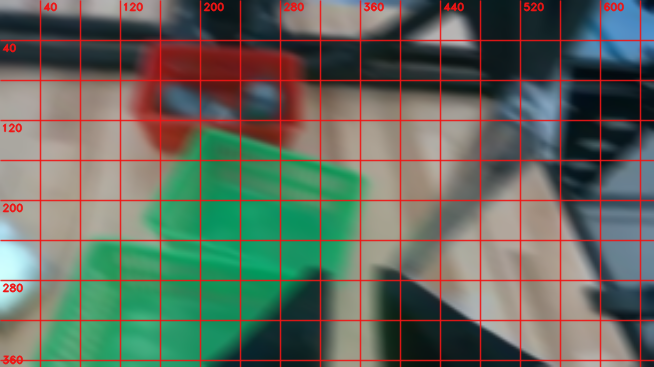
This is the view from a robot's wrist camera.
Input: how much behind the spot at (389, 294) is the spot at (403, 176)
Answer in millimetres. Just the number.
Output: 399
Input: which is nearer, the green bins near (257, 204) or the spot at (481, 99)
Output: green bins near (257, 204)
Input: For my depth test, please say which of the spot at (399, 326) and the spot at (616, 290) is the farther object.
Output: spot at (616, 290)
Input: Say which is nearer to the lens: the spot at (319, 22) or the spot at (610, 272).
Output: spot at (610, 272)
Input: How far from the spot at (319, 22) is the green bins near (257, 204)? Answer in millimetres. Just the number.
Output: 325
